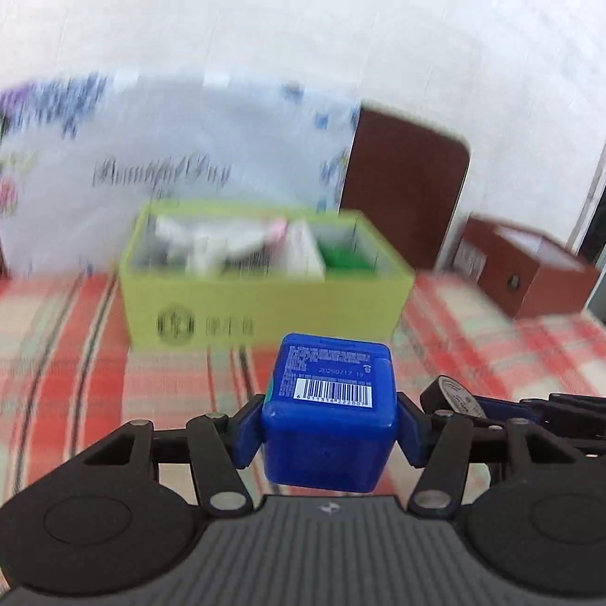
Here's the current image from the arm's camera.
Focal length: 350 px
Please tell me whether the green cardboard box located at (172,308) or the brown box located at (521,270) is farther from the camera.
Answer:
The brown box, I'd say.
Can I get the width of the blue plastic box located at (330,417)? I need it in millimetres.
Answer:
Maybe 48 millimetres.
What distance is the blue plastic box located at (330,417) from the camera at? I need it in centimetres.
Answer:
About 11.6 centimetres from the camera.
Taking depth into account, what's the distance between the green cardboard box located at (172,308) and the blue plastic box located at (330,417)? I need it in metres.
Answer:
Close to 0.214 metres.
